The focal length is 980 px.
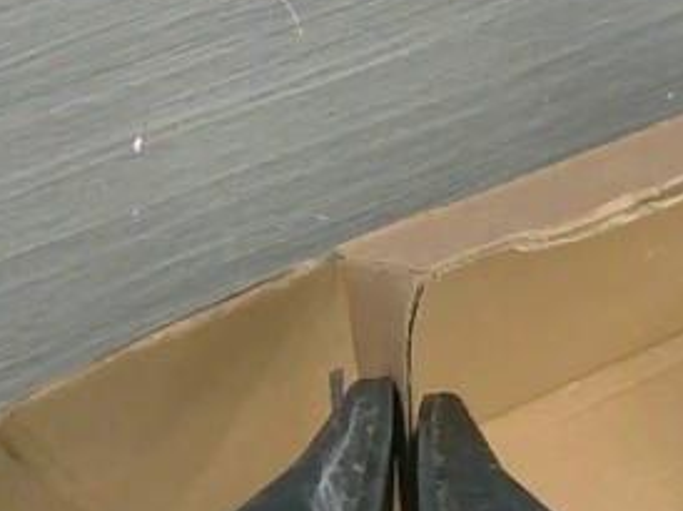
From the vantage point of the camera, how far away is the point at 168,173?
0.377 metres

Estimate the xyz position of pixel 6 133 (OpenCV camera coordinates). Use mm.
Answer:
(-126, -46, 380)

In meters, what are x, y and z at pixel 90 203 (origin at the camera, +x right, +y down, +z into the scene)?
(-0.093, -0.019, 0.371)

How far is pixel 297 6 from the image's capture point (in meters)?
0.404

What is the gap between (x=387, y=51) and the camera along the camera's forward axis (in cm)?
39.8

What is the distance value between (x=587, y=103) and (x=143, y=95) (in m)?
0.177

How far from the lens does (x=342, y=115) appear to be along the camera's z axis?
0.387 meters

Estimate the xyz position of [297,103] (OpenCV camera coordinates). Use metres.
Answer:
(-0.017, -0.060, 0.389)

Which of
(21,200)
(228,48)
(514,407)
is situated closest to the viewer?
(514,407)

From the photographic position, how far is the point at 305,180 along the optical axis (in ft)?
1.239

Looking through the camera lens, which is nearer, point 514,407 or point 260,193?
point 514,407

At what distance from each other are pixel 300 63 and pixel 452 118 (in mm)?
65

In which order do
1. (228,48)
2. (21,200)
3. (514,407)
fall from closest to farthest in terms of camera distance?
(514,407)
(21,200)
(228,48)

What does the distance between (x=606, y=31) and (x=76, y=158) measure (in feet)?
0.726

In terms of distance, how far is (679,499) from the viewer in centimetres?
33.3

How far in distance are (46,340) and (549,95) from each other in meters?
0.216

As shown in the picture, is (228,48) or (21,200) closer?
(21,200)

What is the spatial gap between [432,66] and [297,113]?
0.059 m

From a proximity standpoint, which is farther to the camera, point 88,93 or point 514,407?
point 88,93

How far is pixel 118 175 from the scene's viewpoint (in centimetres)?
37.5

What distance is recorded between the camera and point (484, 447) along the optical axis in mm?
116

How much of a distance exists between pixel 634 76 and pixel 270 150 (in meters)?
0.153

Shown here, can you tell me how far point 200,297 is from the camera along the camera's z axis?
36.0 cm
